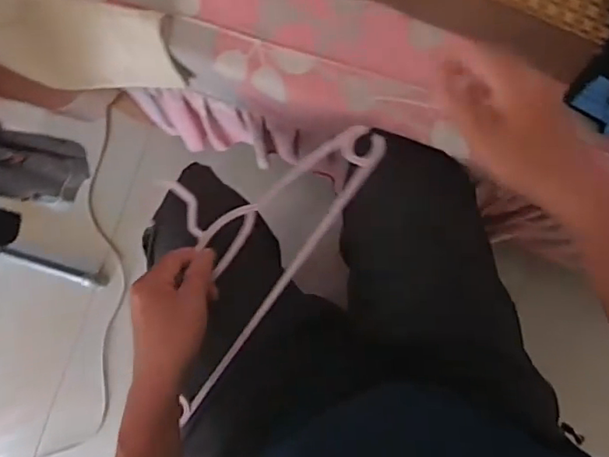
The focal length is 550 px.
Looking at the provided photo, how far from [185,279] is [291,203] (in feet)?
1.600

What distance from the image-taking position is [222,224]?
571 millimetres

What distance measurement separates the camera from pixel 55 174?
787 mm

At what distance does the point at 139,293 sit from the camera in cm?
51.8

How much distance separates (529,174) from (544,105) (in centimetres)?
5.3

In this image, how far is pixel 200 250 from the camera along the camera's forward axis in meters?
0.560

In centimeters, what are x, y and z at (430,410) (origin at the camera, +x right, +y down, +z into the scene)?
(12.2, 17.6, 53.2)

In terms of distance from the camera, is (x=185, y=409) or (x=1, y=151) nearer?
(x=185, y=409)

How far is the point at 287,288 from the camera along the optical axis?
569 mm

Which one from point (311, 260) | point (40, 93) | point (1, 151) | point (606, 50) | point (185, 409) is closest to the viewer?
point (606, 50)

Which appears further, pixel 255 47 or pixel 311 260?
pixel 311 260

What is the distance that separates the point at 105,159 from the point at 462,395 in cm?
83.9

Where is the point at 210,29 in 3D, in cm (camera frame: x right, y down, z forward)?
(-9.6, -20.4, 56.2)

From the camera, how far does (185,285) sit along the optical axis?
541mm

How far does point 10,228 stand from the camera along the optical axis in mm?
742

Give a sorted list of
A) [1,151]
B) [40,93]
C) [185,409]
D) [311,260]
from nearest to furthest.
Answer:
[185,409], [1,151], [40,93], [311,260]

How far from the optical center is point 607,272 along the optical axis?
1.413 ft

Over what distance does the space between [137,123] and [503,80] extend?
32.13 inches

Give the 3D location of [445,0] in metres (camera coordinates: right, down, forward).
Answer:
(0.139, -0.226, 0.544)

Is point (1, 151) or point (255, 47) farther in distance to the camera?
point (1, 151)

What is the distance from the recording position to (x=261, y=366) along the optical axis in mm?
556

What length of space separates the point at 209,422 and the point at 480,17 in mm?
491

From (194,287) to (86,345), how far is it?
68.2cm
